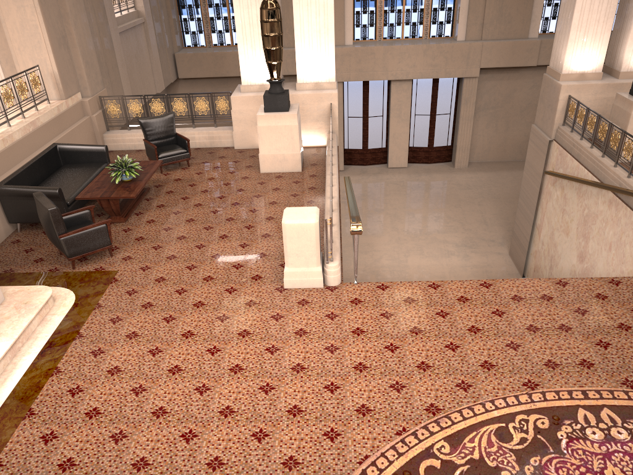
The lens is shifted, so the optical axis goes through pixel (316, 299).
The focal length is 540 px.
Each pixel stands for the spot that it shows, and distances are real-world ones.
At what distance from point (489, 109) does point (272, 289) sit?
13.6 metres

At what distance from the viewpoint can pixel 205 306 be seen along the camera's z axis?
587 centimetres

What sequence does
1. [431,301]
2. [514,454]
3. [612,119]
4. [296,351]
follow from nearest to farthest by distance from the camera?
[514,454]
[296,351]
[431,301]
[612,119]

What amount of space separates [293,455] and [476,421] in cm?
148

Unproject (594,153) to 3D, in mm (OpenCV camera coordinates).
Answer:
(4421, -2322, 8646)

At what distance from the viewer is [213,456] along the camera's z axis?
414cm

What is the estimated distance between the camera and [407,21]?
1594 cm

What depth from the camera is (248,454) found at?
4141 mm

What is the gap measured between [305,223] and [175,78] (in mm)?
12501

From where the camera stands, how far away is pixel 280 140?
29.3 ft

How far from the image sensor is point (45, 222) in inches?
249

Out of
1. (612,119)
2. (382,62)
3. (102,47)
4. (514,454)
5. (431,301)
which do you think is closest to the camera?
(514,454)

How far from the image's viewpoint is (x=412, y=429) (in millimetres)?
4304

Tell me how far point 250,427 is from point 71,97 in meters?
8.02

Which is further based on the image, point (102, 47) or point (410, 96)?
point (410, 96)

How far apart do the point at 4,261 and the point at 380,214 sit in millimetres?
9829

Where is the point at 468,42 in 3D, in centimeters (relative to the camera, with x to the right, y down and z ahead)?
(429, -723, 1532)

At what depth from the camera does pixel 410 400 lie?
15.0ft

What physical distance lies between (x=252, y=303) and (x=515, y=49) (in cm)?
1341

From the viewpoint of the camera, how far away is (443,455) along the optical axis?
408 centimetres

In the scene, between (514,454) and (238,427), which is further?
(238,427)

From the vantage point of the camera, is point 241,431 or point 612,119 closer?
point 241,431

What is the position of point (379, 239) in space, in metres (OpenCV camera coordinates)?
(1.57, -1.49, 13.48)
